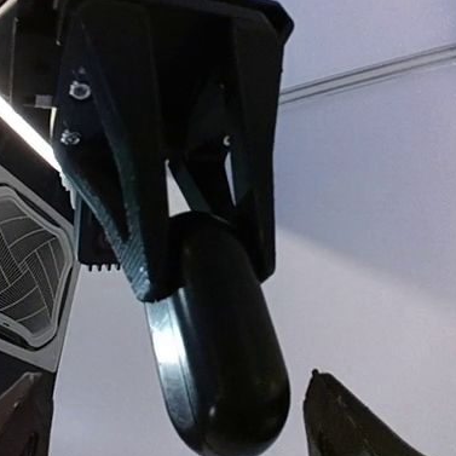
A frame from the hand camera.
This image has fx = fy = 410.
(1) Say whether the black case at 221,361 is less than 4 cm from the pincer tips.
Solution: yep
